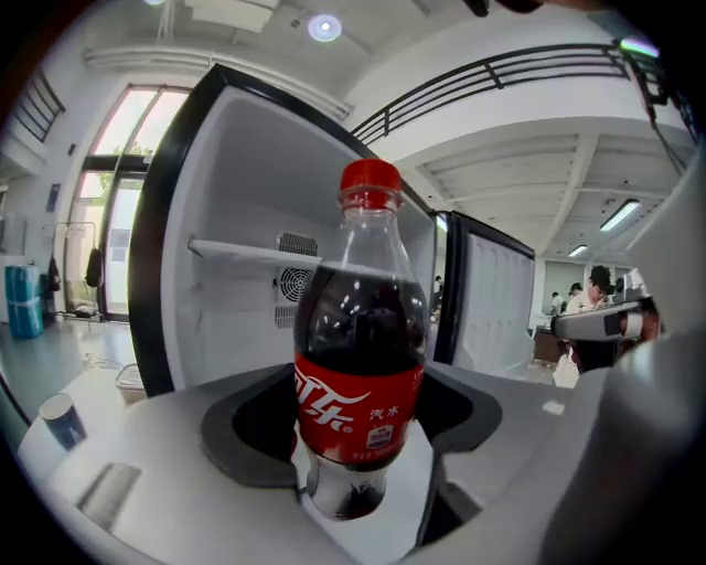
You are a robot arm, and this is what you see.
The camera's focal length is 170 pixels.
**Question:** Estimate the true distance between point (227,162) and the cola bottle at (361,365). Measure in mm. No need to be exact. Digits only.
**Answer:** 231

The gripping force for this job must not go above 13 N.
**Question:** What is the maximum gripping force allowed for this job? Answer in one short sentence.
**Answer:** The maximum gripping force is 13 N.

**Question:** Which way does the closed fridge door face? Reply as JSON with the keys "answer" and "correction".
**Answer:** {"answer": null, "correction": "The fridge door is not closed; it is standing open."}

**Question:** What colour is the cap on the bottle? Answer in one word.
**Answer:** Red

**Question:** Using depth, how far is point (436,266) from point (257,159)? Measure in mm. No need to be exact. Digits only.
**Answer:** 347

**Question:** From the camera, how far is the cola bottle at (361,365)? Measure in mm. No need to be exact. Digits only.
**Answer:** 48

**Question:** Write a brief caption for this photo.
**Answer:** Cola bottle in front of an open fridge

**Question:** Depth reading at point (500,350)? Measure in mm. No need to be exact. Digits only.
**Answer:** 360

